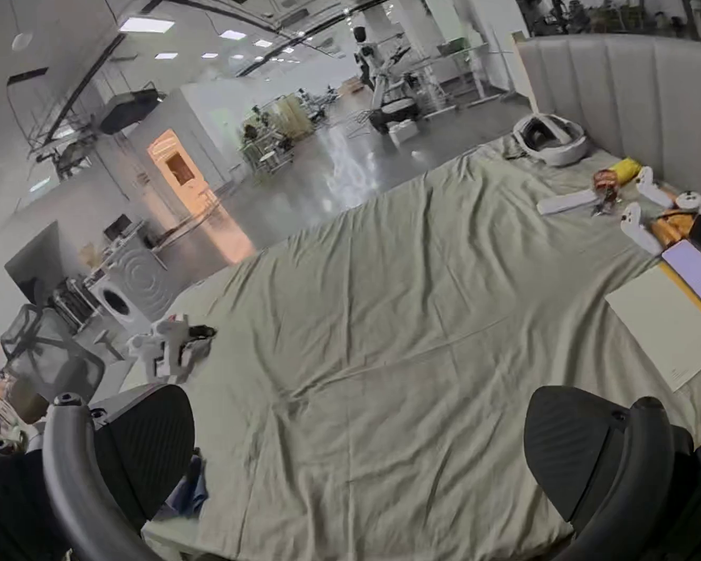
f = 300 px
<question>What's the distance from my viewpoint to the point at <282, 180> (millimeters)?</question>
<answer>4846 millimeters</answer>
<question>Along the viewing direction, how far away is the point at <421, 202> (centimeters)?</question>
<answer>93.3 centimeters</answer>
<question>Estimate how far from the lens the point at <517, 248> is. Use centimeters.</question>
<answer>58.3 centimeters</answer>
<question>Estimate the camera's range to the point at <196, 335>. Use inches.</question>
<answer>36.2 inches</answer>
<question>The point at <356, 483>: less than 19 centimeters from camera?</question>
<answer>No</answer>
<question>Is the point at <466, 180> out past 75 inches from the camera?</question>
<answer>No</answer>
